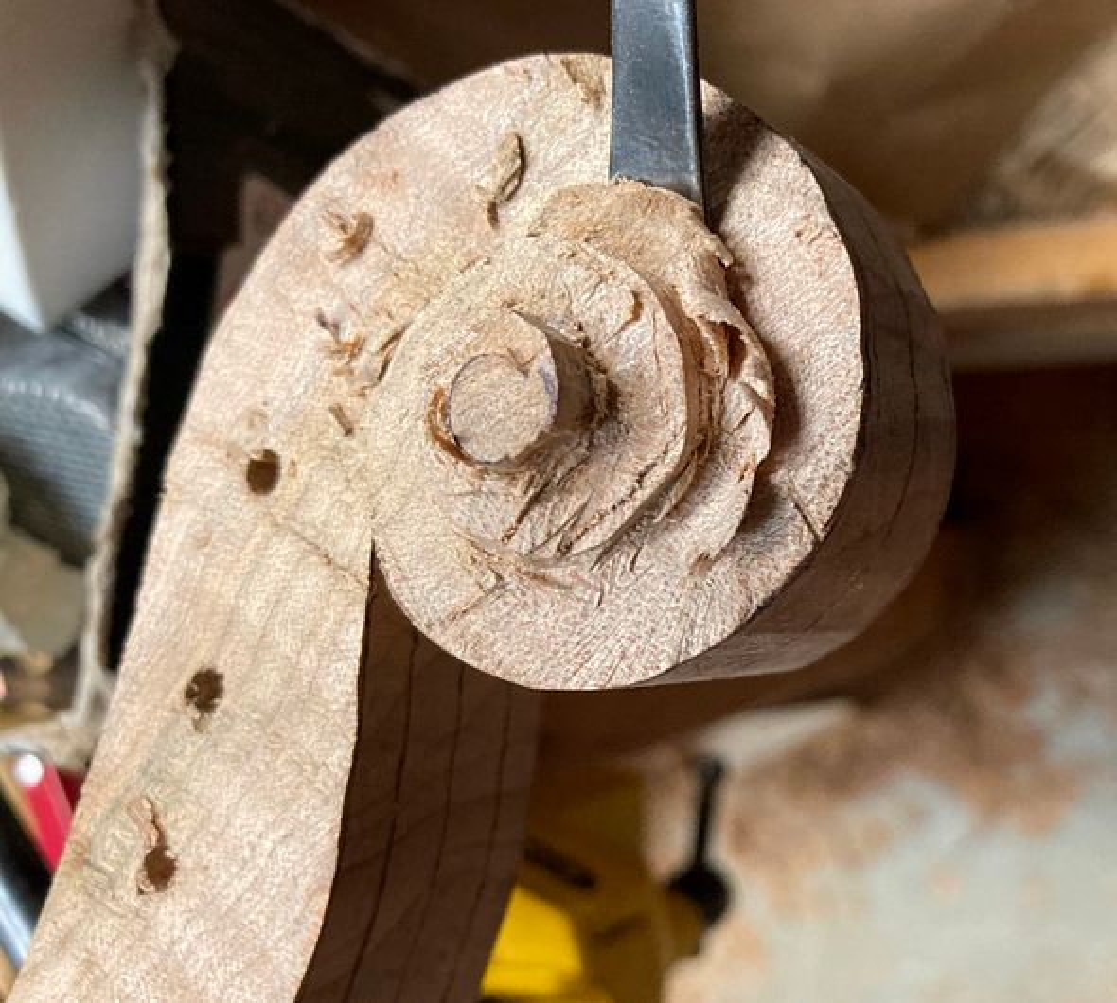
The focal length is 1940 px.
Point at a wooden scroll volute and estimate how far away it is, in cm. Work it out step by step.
Position in the image: (650, 404)
Endpoints: (474, 80), (792, 665)
Size in the image = √((792 − 474)² + (665 − 80)²) = 666 px
Real size ≈ 5.1 cm
Depth = focal length × real size / size in the image = 1940 × 5.1 / 666 = 14.9 cm
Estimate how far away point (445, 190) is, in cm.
16.7
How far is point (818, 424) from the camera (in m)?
0.146
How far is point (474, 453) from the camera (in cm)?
14.4
